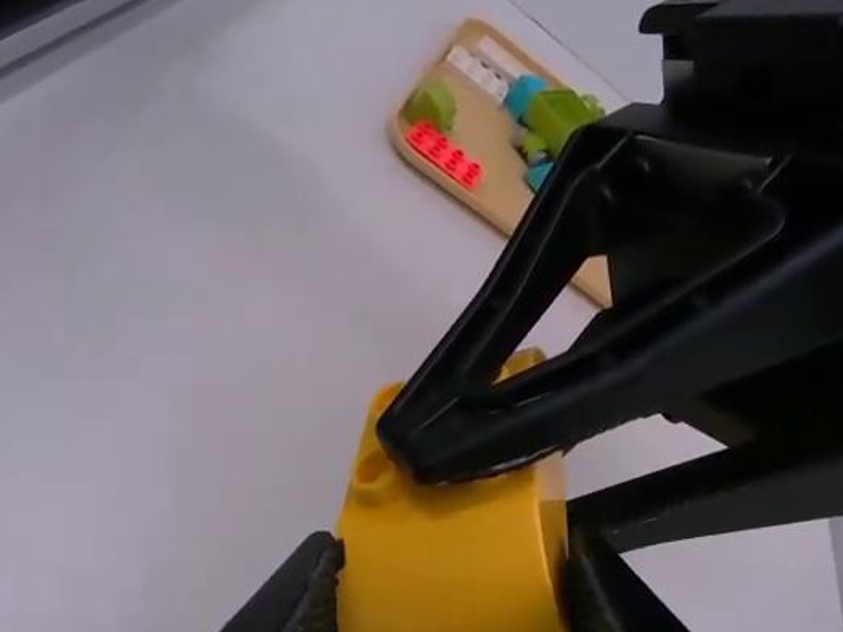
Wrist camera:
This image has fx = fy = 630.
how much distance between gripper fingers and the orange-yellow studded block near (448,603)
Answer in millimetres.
16
